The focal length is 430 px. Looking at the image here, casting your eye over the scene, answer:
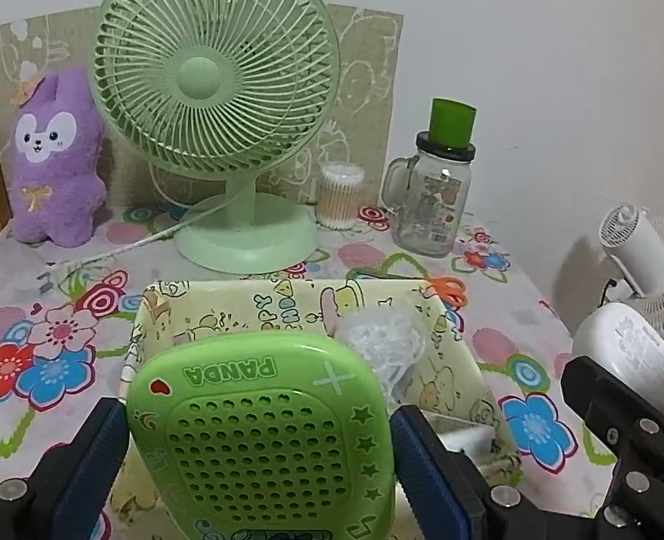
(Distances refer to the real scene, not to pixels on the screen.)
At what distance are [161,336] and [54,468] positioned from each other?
19.5 cm

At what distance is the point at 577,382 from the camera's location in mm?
128

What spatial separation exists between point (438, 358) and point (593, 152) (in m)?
0.64

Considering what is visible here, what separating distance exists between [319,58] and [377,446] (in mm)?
297

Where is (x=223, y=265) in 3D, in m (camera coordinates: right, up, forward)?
(-0.115, 0.005, 0.445)

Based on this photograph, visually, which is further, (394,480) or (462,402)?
(462,402)

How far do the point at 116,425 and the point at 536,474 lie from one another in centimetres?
31.0

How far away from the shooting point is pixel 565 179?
2.245 feet

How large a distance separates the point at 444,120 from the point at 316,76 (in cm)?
18.8

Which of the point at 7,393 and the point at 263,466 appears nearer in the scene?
the point at 263,466

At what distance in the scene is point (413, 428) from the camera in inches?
3.99

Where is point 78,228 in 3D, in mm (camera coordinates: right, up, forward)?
(-300, 54, 444)

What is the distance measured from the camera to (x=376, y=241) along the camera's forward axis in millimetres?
536

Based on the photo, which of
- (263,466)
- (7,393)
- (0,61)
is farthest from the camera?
(0,61)

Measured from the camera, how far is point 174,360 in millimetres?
99

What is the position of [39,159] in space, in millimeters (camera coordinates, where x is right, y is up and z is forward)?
(-331, 136, 397)

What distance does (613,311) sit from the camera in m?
0.14

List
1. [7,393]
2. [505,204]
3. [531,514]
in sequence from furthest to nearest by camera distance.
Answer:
[505,204]
[7,393]
[531,514]

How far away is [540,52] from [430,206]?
1.139 ft

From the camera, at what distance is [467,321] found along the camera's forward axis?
42.7cm

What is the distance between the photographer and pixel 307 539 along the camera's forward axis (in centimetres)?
11.1

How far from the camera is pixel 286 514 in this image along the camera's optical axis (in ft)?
0.35

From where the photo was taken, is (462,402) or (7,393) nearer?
(462,402)
